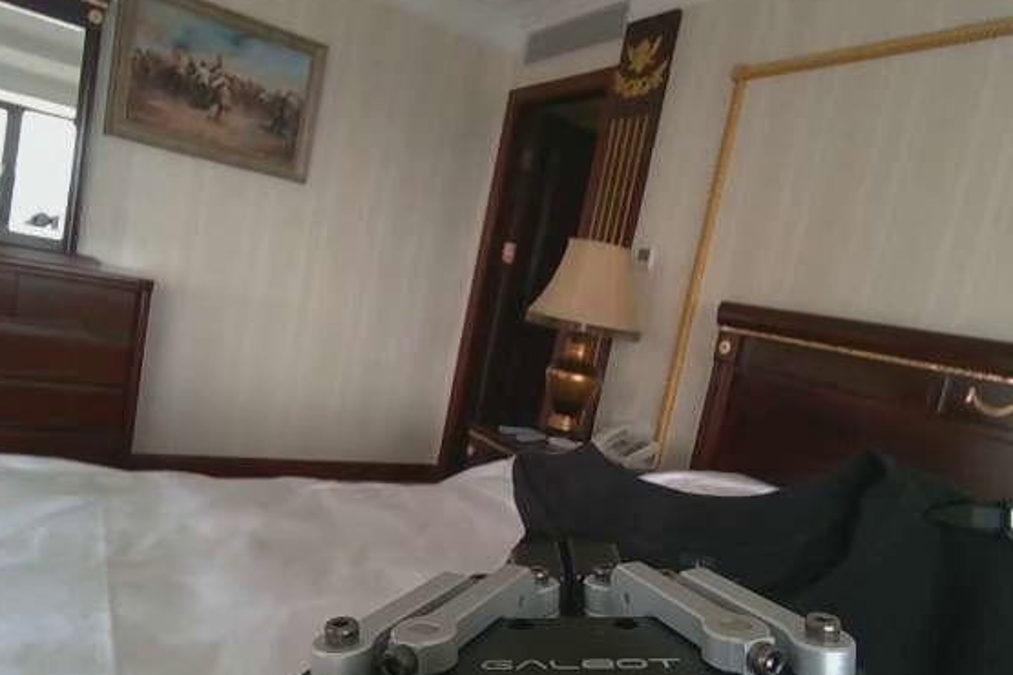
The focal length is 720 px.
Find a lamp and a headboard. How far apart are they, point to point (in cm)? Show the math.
Lamp: at (586, 300), depth ≈ 253.2 cm
Headboard: at (997, 418), depth ≈ 168.3 cm
Difference across the image ≈ 97.0 cm
Depth difference = 253.2 − 168.3 = 84.9 cm
Total distance = √(difference across the image² + depth difference²) = √(97.0² + 84.9²) = 128.9 cm
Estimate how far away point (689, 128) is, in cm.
264.2
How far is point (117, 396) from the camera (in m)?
2.594
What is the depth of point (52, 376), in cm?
246.7
